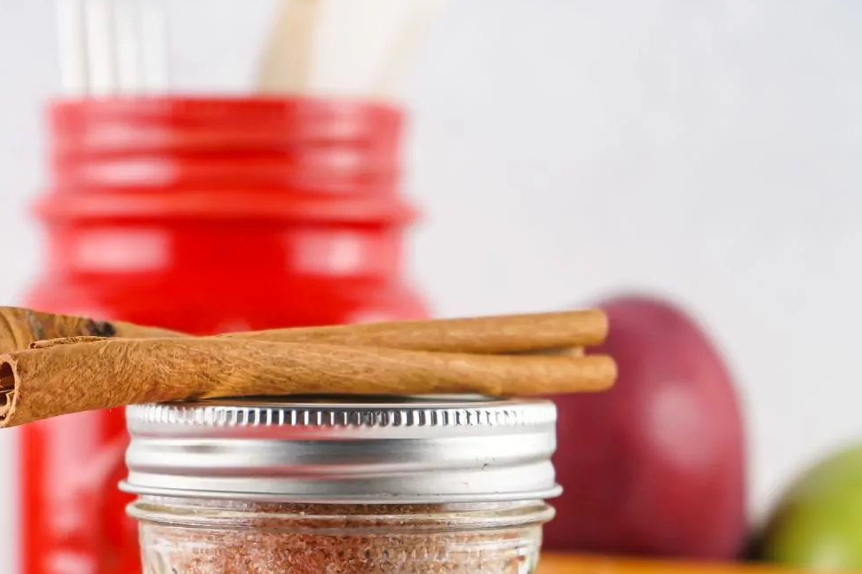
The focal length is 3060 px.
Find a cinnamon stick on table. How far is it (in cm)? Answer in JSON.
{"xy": [407, 335], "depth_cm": 56.0}
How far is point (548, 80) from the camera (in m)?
0.889
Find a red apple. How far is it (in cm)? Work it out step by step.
Location: (653, 444)
Edges: (645, 553), (665, 302)
Apparent span = sqrt((665 - 645)^2 + (553 - 302)^2) = 252 px
Actual span: about 6.0 cm
Distance from the camera = focal length * actual span / apparent span = 3060 * 6.0 / 252 = 72.9 cm
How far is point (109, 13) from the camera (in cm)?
71.1
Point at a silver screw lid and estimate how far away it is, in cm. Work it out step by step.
Location: (344, 449)
Edges: (127, 453), (553, 449)
Apparent span = sqrt((553 - 127)^2 + (453 - 449)^2) = 426 px
Actual span: about 7.3 cm
Distance from the camera = focal length * actual span / apparent span = 3060 * 7.3 / 426 = 52.4 cm
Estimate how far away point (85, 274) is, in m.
0.702
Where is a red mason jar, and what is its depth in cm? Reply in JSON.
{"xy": [191, 271], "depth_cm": 69.4}
